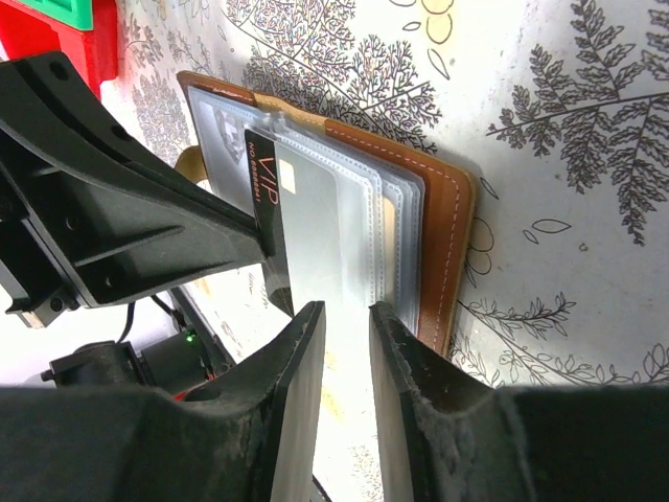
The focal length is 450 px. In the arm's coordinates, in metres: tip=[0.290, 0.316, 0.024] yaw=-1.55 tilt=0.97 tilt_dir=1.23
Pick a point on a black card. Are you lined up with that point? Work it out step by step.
Black card: pixel (260, 145)
Where the gripper would land if lowered straight down: (397, 287)
Error right in the picture ≈ -0.056 m
Error up in the picture ≈ 0.040 m
Picture right, in the arm's axes = (cos(yaw), sin(yaw)) = (cos(-1.55), sin(-1.55)) = (0.021, -1.000)
Picture up, in the arm's axes = (-sin(yaw), cos(yaw)) = (1.000, 0.021)
Move = error right × picture right + error up × picture up = -0.056 × (0.021, -1.000) + 0.040 × (1.000, 0.021) = (0.039, 0.057) m
Goal = tip + move = (0.290, 0.316) + (0.039, 0.057) = (0.329, 0.373) m
Distance to move = √(0.039² + 0.057²) = 0.069 m
Lined up (within 0.02 m)? 0.069 ≥ 0.02, so no
